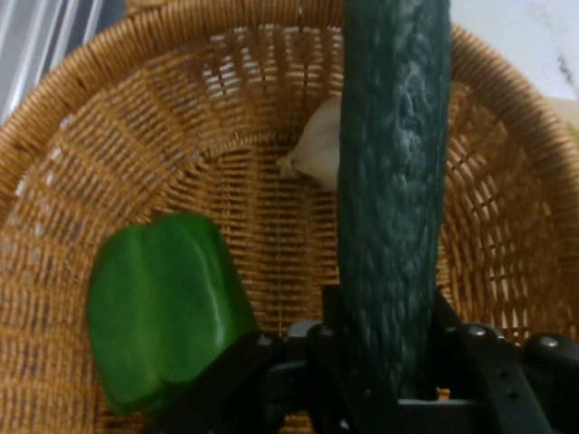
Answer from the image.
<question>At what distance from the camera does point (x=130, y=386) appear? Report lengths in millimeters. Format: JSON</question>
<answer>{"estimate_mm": 204}</answer>
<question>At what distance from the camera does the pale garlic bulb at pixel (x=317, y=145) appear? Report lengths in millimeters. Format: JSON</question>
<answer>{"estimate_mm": 257}</answer>
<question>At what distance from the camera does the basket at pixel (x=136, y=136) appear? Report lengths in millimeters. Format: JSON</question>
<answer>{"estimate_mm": 288}</answer>
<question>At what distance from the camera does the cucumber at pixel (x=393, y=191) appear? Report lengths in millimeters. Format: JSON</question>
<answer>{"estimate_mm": 140}</answer>
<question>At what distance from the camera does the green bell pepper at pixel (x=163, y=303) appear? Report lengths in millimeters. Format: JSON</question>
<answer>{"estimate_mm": 216}</answer>
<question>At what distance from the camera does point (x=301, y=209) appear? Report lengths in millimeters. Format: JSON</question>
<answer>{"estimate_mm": 286}</answer>
